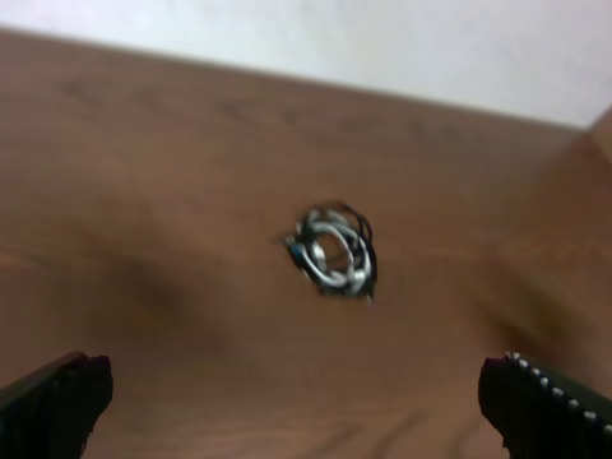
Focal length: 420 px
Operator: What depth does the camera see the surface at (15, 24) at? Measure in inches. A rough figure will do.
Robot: Approximately 21 in.
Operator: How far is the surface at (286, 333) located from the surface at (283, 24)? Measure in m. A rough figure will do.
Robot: Roughly 0.45 m in a straight line.
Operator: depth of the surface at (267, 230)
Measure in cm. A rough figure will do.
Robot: 49 cm.
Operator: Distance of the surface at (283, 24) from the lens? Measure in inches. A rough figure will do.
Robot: Estimated at 24 in.
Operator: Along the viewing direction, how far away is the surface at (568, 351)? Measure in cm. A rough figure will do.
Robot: I'd estimate 55 cm.
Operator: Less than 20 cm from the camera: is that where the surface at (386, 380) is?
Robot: no
